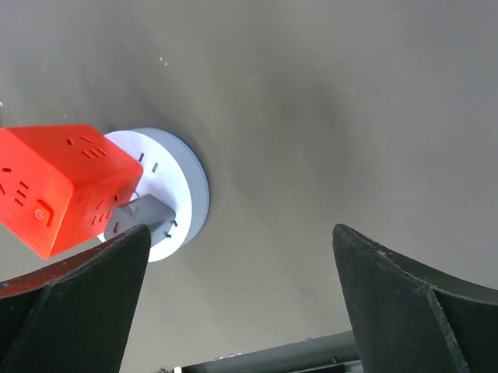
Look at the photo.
tool tip to the grey stub along axis (metres): 0.04
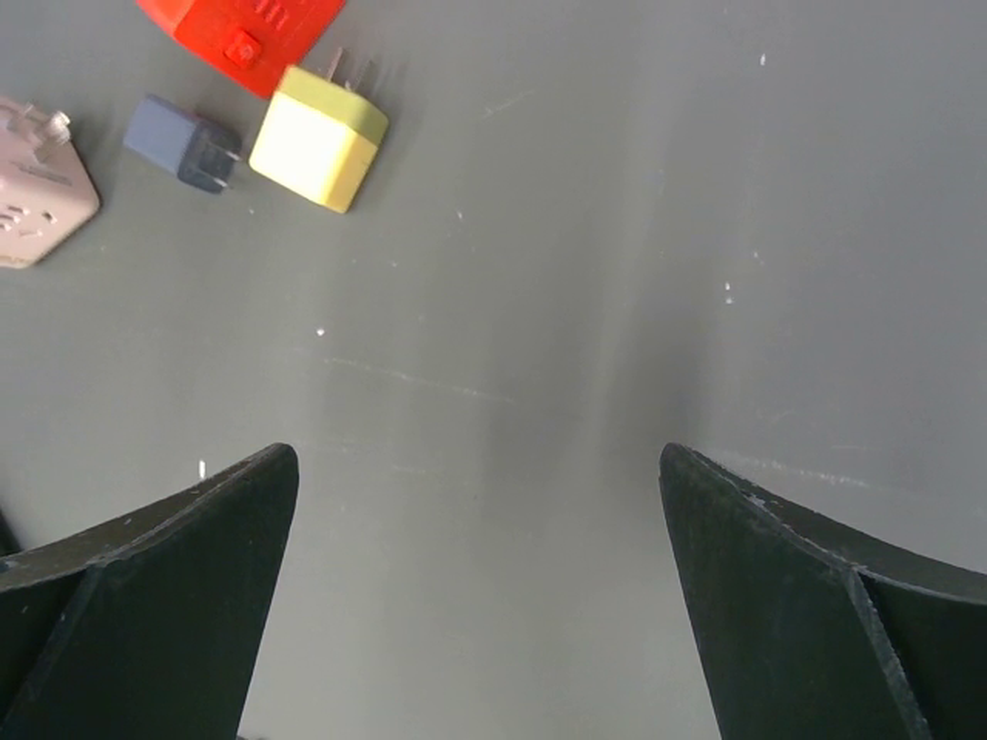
tool tip to the white power strip along axis (metres): 0.16
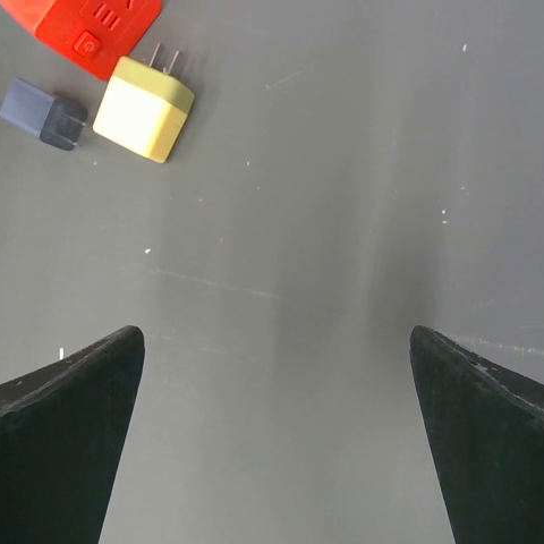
tool tip to the yellow adapter along axis (metres): 0.14
